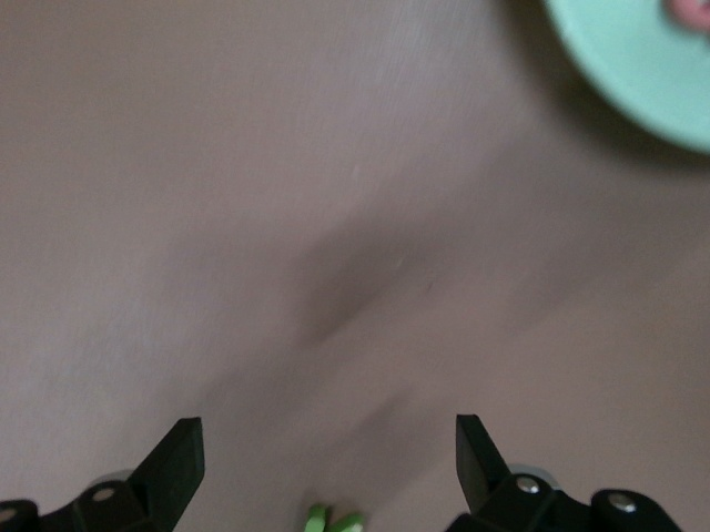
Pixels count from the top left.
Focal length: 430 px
If I'm looking through this camera, how far away is the surface at (566, 104)?
=> 0.186 m
What is the true 3D distance from the surface at (398, 89) to the surface at (283, 22)?
=> 0.056 m
Straight-line distance, the surface at (415, 512) to the surface at (414, 400)?
=> 0.066 m
Relative to the camera, is the surface at (398, 89) farther off than the surface at (414, 400)?
=> Nope
Would you say the surface at (490, 94) is behind the surface at (415, 512), depth-wise, from the camera's view?
=> Nope
Say the depth of the surface at (283, 22).
=> 0.179 m
What's the depth to the surface at (242, 324)?
=> 0.204 m
